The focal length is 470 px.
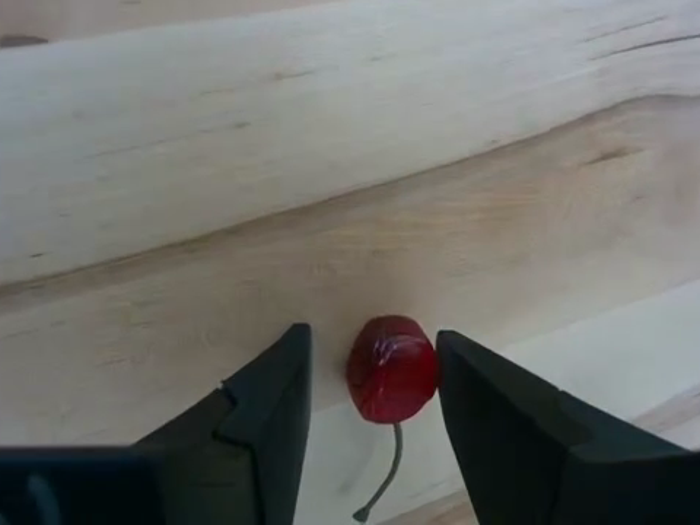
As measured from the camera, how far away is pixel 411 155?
98mm

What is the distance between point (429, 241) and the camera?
106 millimetres

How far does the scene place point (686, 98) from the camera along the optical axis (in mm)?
116

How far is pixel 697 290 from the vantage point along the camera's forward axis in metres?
0.141

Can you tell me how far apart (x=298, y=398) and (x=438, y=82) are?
0.067 meters

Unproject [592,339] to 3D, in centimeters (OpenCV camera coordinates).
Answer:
(6.8, 2.1, 13.3)

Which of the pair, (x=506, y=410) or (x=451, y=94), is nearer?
(x=506, y=410)

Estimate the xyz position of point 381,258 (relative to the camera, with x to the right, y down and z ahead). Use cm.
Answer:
(0.7, -0.1, 10.3)

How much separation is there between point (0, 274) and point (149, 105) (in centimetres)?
4.0

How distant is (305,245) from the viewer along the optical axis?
0.319 ft

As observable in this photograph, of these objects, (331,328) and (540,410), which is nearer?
(540,410)

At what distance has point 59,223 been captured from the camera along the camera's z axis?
8.1 centimetres

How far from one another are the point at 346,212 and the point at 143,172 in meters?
0.039

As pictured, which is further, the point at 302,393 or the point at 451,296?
the point at 451,296

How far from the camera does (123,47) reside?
2.97 inches

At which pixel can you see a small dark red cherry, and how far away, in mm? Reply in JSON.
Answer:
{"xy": [388, 368], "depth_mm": 99}

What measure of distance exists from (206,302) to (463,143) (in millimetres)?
63

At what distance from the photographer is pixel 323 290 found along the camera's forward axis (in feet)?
0.332
